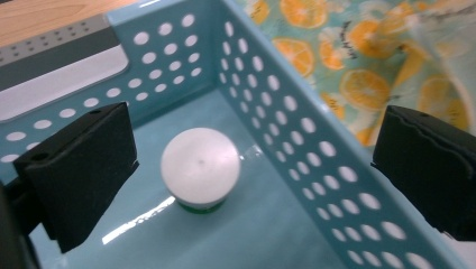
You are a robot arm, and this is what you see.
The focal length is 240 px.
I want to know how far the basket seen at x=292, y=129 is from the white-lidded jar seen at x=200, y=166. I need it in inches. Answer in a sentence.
Measured in 3D, the distance from the basket to the white-lidded jar is 2.2 inches.
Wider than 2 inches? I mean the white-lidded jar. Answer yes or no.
no
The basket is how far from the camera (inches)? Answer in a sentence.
From the viewpoint of this photo, the basket is 5.5 inches away.
